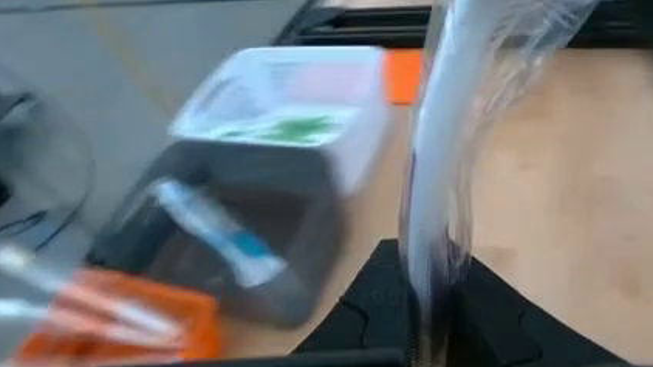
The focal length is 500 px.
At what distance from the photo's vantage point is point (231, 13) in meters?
3.010

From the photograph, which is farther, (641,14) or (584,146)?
(584,146)

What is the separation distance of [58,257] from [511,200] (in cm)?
193.0

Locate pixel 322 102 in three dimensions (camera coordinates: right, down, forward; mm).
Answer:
(-3, -95, 590)

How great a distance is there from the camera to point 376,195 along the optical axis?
1.614 ft

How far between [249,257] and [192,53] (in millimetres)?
2559

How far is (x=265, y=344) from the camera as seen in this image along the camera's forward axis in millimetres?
421

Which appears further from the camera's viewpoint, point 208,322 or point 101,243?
point 101,243

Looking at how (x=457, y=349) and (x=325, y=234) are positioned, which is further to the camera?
(x=325, y=234)

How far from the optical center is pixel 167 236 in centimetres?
53.7

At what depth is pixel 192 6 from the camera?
3267 millimetres

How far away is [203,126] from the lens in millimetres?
540

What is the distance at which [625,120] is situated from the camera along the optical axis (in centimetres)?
45.4

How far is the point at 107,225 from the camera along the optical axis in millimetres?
464

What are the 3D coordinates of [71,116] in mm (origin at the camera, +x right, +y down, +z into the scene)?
(-1321, -350, 2731)

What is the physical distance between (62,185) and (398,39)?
81.86 inches

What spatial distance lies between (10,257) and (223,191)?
0.197m
